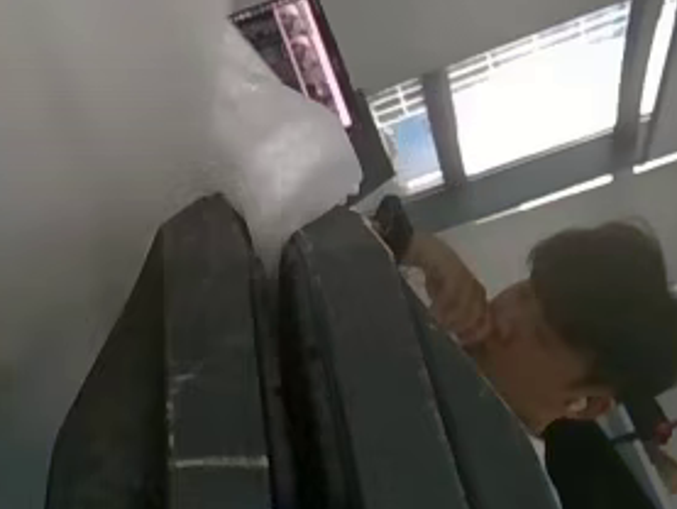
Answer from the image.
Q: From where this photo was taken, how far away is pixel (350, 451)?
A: 0.067 m.
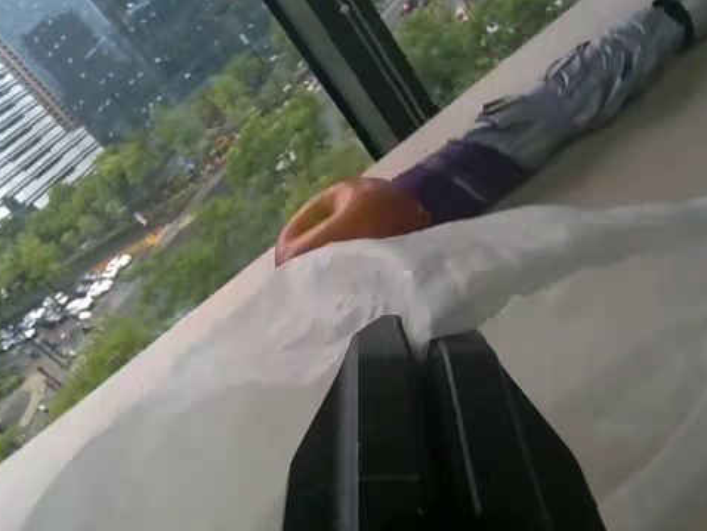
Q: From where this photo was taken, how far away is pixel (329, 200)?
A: 0.334 m.
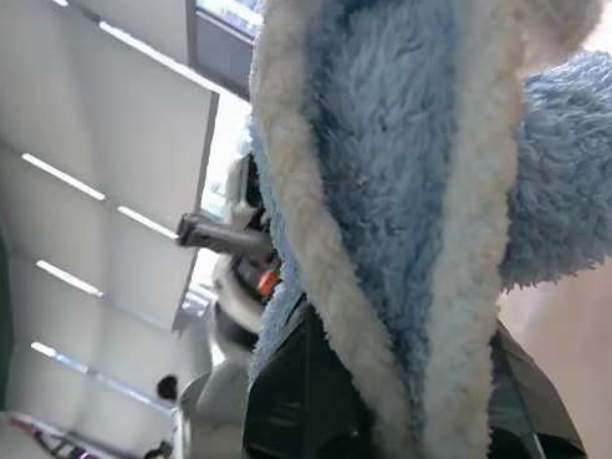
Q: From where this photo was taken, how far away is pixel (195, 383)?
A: 0.268 m.
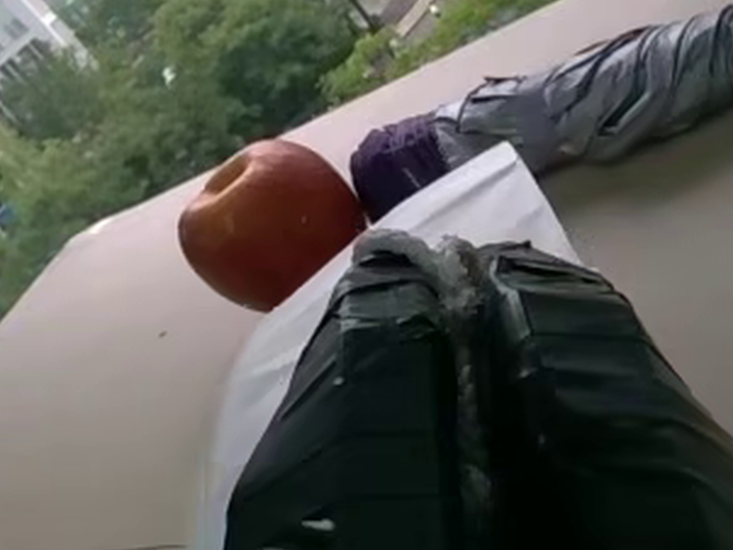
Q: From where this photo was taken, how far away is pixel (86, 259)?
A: 0.814 m.
